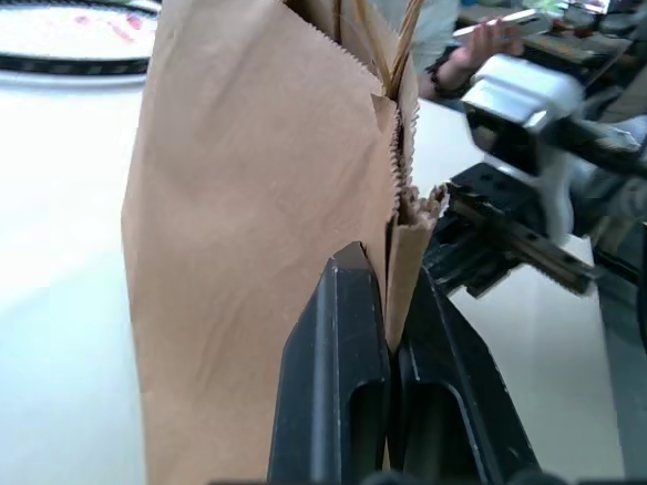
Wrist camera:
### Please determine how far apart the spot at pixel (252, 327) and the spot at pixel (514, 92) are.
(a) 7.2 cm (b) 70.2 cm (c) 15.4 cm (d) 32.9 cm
(c)

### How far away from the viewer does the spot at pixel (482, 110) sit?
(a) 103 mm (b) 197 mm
(b)

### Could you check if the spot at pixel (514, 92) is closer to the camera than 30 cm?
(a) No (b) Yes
(b)

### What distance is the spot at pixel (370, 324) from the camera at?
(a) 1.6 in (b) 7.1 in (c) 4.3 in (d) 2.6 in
(d)

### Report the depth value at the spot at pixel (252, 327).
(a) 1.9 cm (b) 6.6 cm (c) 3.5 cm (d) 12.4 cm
(d)

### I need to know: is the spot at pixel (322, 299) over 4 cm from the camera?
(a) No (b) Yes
(b)

